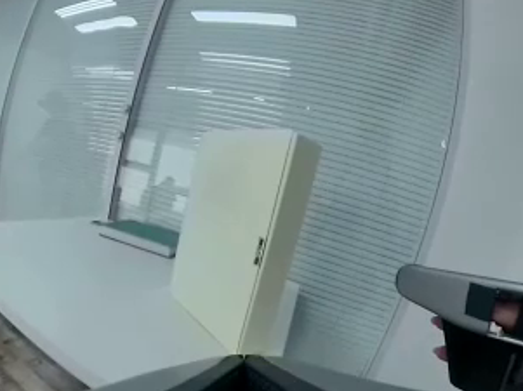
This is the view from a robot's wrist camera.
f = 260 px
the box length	30.5 centimeters.
